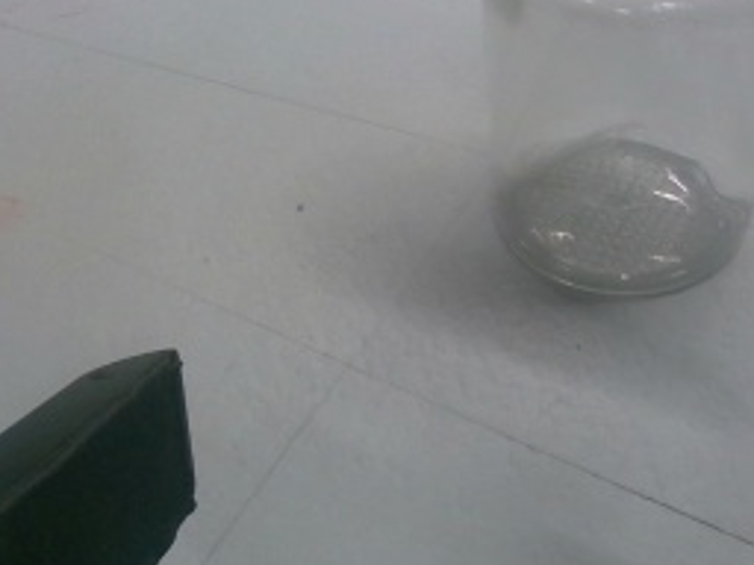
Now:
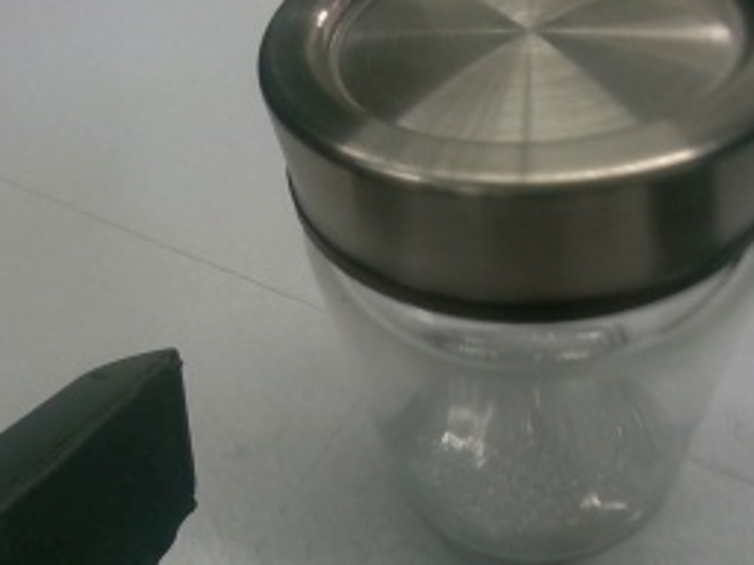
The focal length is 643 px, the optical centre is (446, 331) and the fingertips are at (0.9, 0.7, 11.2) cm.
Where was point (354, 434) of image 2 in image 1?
[468, 221]
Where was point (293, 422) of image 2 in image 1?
[413, 216]
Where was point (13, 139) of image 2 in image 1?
[116, 25]
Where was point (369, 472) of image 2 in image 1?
[485, 245]
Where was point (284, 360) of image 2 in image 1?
[399, 174]
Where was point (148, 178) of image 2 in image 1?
[252, 49]
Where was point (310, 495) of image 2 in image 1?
[437, 263]
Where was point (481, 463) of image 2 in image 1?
[578, 232]
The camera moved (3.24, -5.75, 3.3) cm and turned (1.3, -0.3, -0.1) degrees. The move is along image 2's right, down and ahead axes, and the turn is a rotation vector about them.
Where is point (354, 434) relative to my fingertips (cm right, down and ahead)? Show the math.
Same point in image 1: (468, 221)
Lens distortion: small
With the camera's turn undone = (468, 221) rotated by (-1.3, 0.3, 0.1) degrees = (471, 236)
Parallax in y = 236 - 434 = -198 px
Pixels from centre = 236 - 331 = -95 px
Depth = (focal length × move down - pixels from centre × move ahead) / parallax = (643 × (-5.75) - (-95) × 3.3) / (-198) = (-3697.25 - (-313.5)) / (-198) = -3383.75 / (-198) = 17.1 cm
Right of the camera = (x - centre x) × depth / focal length = (354 - 446) × 17.1 / 643 = -2.4 cm
Down from the camera = (y - centre y) × depth / focal length = (434 - 331) × 17.1 / 643 = 2.7 cm
Offset = (right, down, depth) - fingertips = (-2.4, 2.7, 17.1) - (0.9, 0.7, 11.2) = (-3.3, 2.0, 5.9) cm
Would closing now pinch that exact spot? no
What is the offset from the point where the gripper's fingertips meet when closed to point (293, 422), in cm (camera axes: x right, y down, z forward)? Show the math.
Same point in image 1: (413, 216)
Lens distortion: small
With the camera's turn undone = (413, 216) rotated by (-1.3, 0.3, 0.1) degrees = (417, 231)
Parallax in y = 231 - 422 = -191 px
Pixels from centre = 231 - 331 = -100 px
Depth = (focal length × move down - pixels from centre × move ahead) / parallax = (643 × (-5.75) - (-100) × 3.3) / (-191) = (-3697.25 - (-330)) / (-191) = -3367.25 / (-191) = 17.6 cm
Right of the camera = (x - centre x) × depth / focal length = (293 - 446) × 17.6 / 643 = -4.2 cm
Down from the camera = (y - centre y) × depth / focal length = (422 - 331) × 17.6 / 643 = 2.5 cm
Offset = (right, down, depth) - fingertips = (-4.2, 2.5, 17.6) - (0.9, 0.7, 11.2) = (-5.1, 1.8, 6.4) cm
Would closing now pinch that exact spot? no
